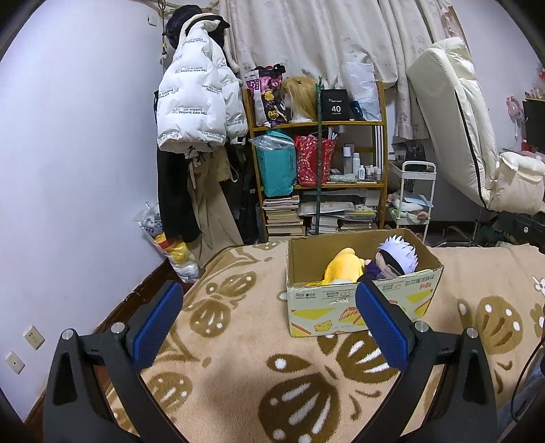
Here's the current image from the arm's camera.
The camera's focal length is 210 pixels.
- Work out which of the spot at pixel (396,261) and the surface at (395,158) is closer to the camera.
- The spot at pixel (396,261).
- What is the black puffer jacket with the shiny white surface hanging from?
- The shiny puffer jacket is white, not black, and it hangs with other clothes by the wall next to the shelf.
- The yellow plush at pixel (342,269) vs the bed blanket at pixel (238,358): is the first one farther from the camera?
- Yes.
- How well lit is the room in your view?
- Brightly and fairly evenly lit
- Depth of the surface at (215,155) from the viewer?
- 103.9 cm.
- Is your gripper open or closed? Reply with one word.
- Open
